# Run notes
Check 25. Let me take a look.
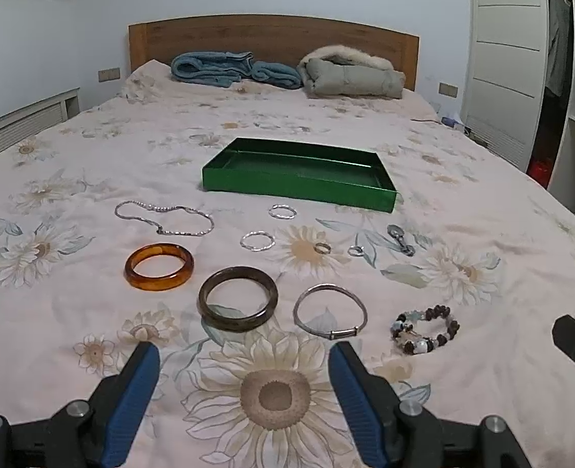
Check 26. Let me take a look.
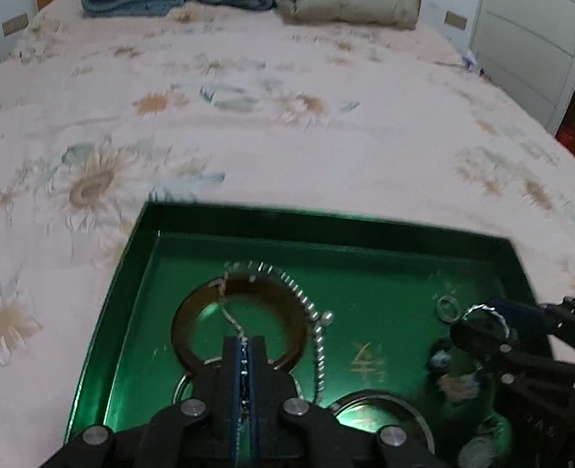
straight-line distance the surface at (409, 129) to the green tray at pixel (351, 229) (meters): 0.259
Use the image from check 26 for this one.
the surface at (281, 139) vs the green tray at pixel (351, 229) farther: surface at (281, 139)
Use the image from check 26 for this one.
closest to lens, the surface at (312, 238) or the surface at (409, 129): surface at (312, 238)
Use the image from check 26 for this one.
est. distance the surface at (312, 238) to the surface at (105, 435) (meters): 0.188
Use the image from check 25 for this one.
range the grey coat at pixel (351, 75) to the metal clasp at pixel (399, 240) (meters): 1.292
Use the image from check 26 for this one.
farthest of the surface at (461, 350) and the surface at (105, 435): surface at (461, 350)
